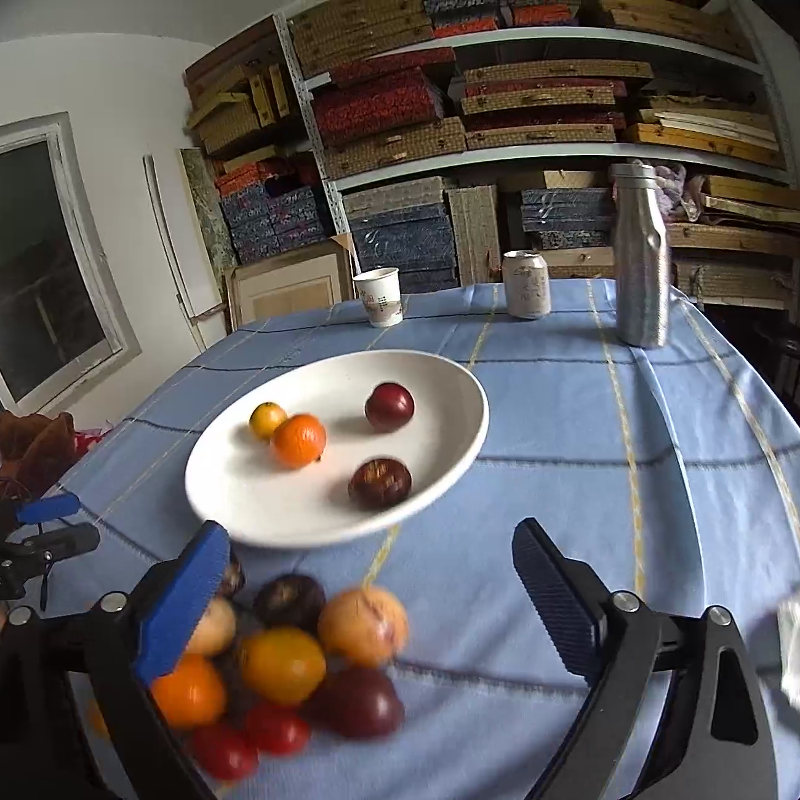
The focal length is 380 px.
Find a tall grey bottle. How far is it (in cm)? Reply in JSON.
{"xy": [641, 251], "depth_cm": 30.2}
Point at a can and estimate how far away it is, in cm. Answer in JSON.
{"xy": [525, 268], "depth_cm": 44.3}
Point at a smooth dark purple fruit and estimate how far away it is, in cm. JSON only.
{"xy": [357, 704], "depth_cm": 12.1}
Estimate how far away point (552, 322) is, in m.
0.460
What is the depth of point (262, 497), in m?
0.290
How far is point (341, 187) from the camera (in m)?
1.274
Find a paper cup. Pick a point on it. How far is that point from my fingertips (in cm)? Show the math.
Where the fingertips would meet: pixel (376, 523), depth ≈ 12.9 cm
Paper cup: pixel (378, 287), depth ≈ 55.2 cm
Ahead = object depth - fingertip depth = 55.2 - 12.9 = 42.3 cm
Right of the fingertips ≈ 0.7 cm
Down from the fingertips ≈ -23.6 cm
Total distance = sqrt(ahead^2 + right^2 + down^2) = sqrt(42.3^2 + 0.7^2 + (-23.6)^2) = 48.4 cm
